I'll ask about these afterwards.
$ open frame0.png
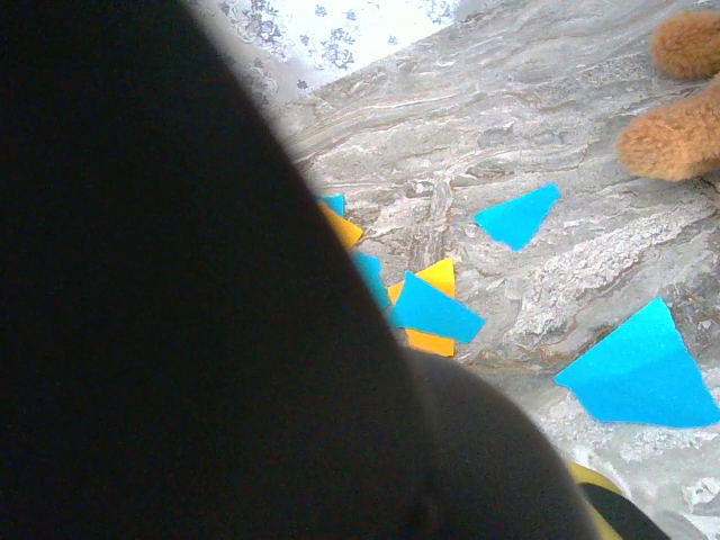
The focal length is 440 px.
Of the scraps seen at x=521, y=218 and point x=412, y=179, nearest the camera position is the scraps seen at x=521, y=218.
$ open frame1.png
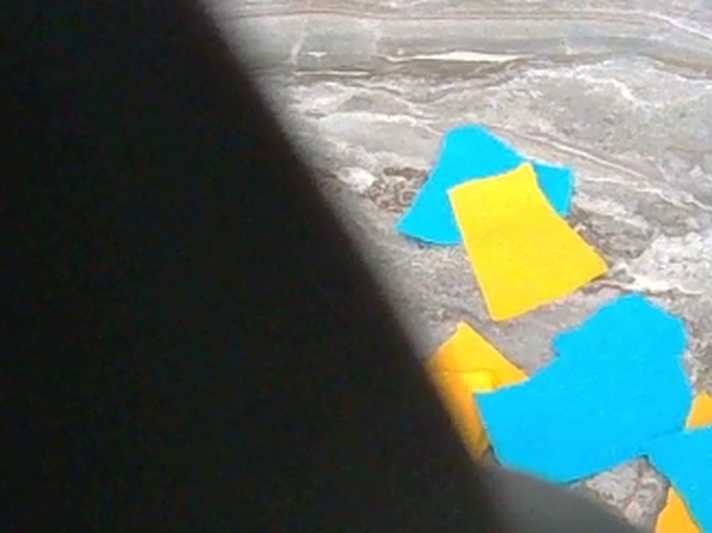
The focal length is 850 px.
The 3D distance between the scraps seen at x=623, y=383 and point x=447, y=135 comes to 0.142 metres.
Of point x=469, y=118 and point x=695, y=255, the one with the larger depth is point x=469, y=118.
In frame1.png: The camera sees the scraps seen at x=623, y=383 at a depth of 0.307 metres.
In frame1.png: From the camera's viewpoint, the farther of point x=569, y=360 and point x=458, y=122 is point x=458, y=122.
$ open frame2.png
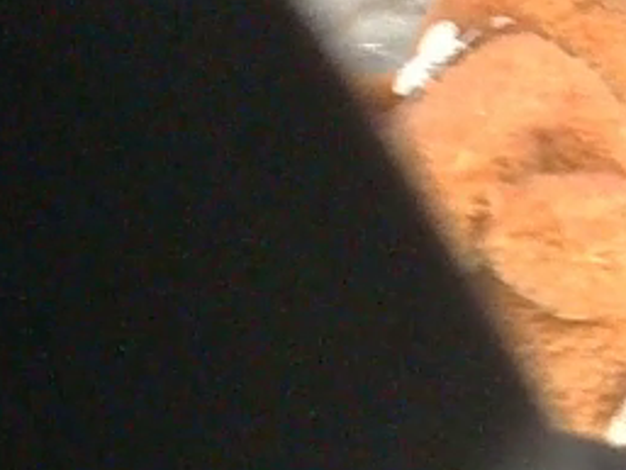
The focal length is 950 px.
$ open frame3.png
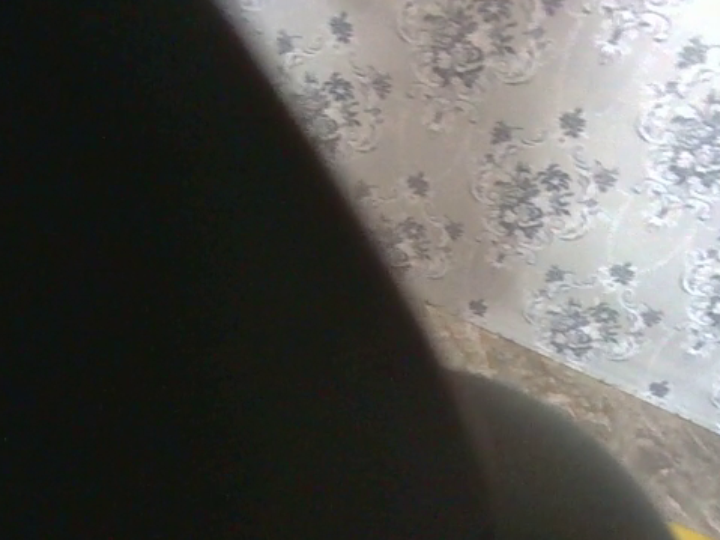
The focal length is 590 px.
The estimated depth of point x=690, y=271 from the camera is 0.280 metres.
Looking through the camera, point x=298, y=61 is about 0.297 metres away.
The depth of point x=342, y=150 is 0.320 metres.
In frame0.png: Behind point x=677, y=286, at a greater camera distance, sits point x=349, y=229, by 0.130 metres.
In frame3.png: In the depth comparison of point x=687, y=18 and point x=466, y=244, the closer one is point x=687, y=18.
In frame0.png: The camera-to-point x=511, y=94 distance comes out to 0.404 metres.
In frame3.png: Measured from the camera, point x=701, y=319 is 0.294 metres away.
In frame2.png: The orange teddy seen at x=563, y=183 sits 0.276 metres from the camera.
